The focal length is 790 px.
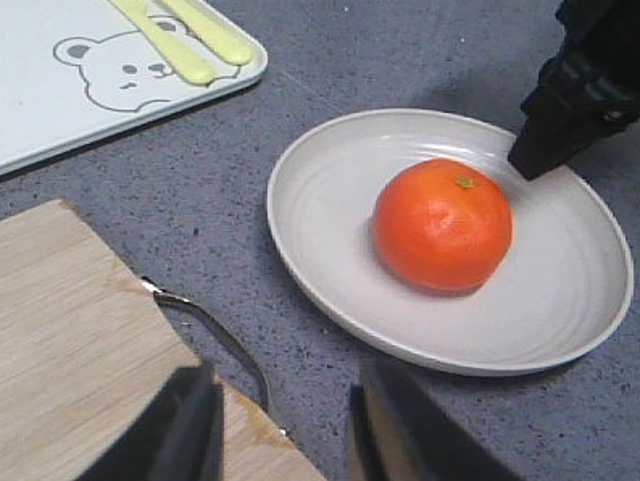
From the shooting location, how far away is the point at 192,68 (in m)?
0.529

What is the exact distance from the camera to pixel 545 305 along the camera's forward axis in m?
0.434

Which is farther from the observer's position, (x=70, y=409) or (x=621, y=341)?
(x=621, y=341)

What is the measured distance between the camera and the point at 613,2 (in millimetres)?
399

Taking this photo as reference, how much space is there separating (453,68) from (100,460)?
55.3cm

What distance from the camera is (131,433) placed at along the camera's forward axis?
0.094 metres

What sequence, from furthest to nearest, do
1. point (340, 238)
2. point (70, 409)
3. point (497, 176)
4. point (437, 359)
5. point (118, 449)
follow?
point (497, 176) > point (340, 238) > point (437, 359) > point (70, 409) > point (118, 449)

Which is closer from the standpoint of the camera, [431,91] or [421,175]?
[421,175]

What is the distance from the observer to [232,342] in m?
0.378

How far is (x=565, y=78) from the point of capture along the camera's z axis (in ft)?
1.353

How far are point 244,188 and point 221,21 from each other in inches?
6.56

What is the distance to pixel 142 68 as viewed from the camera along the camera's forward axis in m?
0.528

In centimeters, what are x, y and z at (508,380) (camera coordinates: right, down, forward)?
(9.3, 6.9, 39.6)

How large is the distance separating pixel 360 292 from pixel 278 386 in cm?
7.6

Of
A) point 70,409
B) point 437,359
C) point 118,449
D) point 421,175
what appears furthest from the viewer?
point 421,175

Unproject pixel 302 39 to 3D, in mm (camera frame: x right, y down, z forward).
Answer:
(-14, -152, 599)

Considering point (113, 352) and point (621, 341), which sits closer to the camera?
point (113, 352)

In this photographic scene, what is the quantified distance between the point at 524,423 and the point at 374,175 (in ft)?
0.586

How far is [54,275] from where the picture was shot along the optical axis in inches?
14.64

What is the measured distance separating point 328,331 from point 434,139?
0.169 metres

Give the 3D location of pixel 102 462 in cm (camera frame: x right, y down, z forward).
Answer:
(-2.4, 2.4, 8.7)

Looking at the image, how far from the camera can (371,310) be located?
41.1cm
